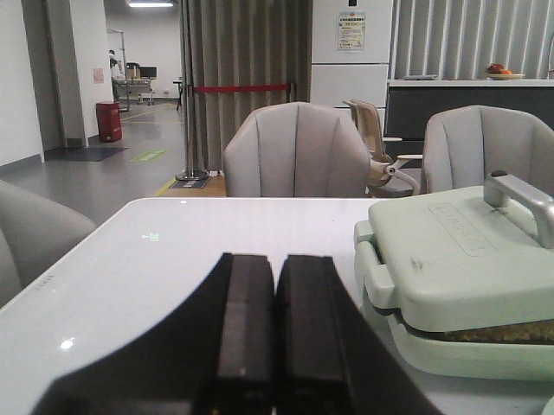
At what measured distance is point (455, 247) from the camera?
0.41 metres

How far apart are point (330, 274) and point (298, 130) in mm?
1316

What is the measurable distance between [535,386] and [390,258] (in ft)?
0.53

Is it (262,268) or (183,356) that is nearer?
(183,356)

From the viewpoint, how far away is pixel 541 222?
0.38 metres

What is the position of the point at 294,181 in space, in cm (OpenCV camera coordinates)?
(5.8, -3.0, 144.4)

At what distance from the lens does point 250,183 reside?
143.7 centimetres

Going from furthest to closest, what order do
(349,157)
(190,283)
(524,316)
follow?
(349,157), (190,283), (524,316)

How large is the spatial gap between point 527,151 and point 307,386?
1.34 m

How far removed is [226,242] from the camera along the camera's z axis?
2.322 ft

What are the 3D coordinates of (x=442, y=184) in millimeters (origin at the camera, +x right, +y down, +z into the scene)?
(456, -15, 1183)

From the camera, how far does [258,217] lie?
82.2 cm

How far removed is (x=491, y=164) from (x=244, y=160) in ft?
2.45

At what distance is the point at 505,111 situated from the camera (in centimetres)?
124.3

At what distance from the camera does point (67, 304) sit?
0.52m

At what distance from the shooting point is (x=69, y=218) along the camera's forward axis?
2.461 ft

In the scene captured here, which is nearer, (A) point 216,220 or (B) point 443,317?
(B) point 443,317

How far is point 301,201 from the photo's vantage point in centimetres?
91.4

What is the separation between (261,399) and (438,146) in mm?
1216

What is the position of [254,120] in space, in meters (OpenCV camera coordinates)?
(-0.078, -0.231, 1.419)

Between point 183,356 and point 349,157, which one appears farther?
point 349,157

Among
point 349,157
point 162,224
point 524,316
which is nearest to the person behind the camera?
point 524,316

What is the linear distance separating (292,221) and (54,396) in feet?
2.43
